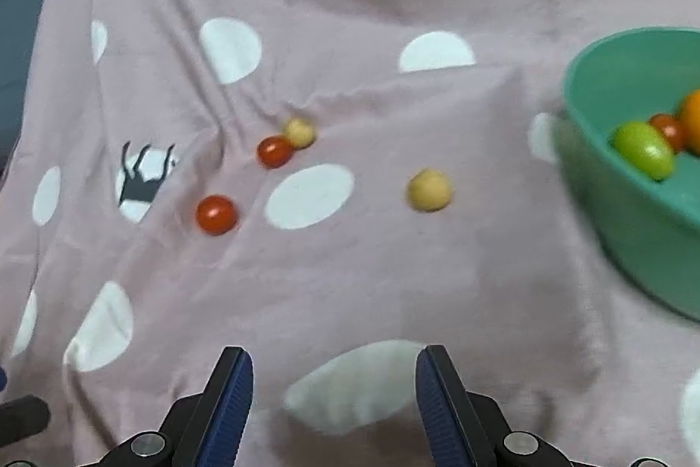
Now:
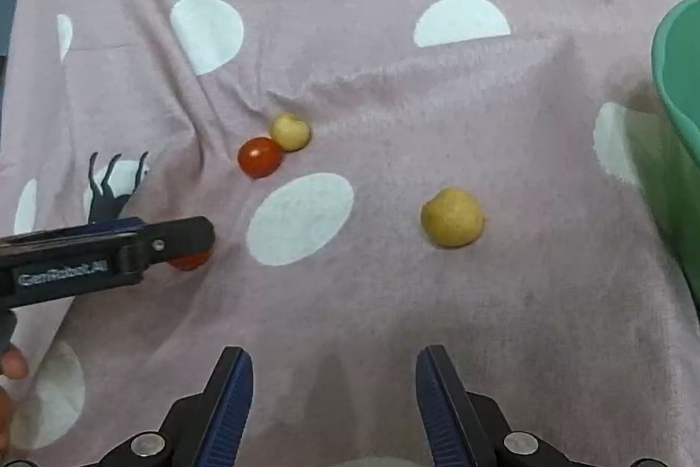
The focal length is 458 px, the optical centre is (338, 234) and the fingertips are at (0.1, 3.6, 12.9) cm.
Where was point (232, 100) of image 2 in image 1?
[250, 106]
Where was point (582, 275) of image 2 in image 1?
[521, 224]
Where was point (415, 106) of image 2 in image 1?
[399, 116]
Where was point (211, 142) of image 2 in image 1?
[230, 140]
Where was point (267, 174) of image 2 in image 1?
[280, 165]
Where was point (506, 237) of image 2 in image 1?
[468, 203]
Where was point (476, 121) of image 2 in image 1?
[445, 126]
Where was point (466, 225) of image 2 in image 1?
[440, 193]
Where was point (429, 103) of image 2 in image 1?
[410, 114]
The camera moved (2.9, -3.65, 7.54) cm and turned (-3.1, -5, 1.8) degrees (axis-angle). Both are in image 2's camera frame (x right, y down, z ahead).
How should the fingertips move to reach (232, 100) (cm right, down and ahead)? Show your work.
Same point in image 1: (250, 106)
Lens distortion: small
Without the rotation = (250, 106) rotated by (3.1, 5, -1.8) degrees = (285, 83)
Disparity in x = 285 - 232 = 53 px
Pixels from centre = 285 - 338 = -53 px
Depth = (focal length * move right - pixels from centre * move ahead) / disparity = (458 * 2.9 - (-53) * 7.54) / 53 = (1328.2 - (-399.62)) / 53 = 1727.82 / 53 = 32.6 cm
Right of the camera ≈ -7.9 cm
Down from the camera ≈ -10.0 cm
From the fingertips = (right, down, depth) - fingertips = (-7.9, -10.0, 32.6) - (0.1, 3.6, 12.9) = (-8.0, -13.6, 19.7) cm
Would closing now pinch that exact spot? no
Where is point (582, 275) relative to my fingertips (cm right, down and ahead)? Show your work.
Same point in image 1: (521, 224)
Lens distortion: too large to triangulate
Estimated depth ≈ 14.2 cm
Right of the camera ≈ 8.4 cm
Down from the camera ≈ 1.4 cm
From the fingertips = (right, down, depth) - fingertips = (8.4, 1.4, 14.2) - (0.1, 3.6, 12.9) = (8.3, -2.2, 1.3) cm
Would closing now pinch that exact spot? no
